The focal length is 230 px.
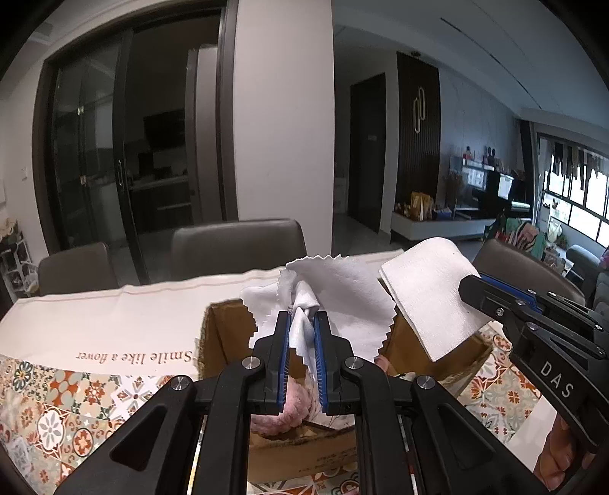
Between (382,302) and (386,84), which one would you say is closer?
(382,302)

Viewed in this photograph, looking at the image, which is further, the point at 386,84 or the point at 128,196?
the point at 386,84

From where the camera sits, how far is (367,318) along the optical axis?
0.382 ft

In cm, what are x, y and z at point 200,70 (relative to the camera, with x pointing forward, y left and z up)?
(100.4, 63.4, 117.8)

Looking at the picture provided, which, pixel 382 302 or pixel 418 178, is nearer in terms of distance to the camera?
pixel 382 302

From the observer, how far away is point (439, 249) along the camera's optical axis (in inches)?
5.66

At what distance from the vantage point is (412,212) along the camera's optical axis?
220.9cm

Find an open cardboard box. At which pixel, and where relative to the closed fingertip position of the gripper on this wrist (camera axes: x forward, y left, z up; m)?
[225,335], offset (0.096, 0.080, -0.045)

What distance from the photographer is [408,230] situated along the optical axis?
2.182 metres

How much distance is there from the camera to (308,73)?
1.026 meters

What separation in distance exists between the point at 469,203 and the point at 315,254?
2655 mm

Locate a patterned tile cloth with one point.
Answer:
[69,404]

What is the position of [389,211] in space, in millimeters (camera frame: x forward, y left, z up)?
(2544, -1016, 547)

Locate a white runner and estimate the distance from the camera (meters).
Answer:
[114,320], 0.373 meters

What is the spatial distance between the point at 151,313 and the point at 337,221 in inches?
121.71

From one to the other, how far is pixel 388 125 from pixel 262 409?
284.4 centimetres

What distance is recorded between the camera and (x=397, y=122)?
2.053m

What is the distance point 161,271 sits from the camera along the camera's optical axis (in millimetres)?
2013

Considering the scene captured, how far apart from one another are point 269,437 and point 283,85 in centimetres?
142.1

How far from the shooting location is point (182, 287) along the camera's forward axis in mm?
500
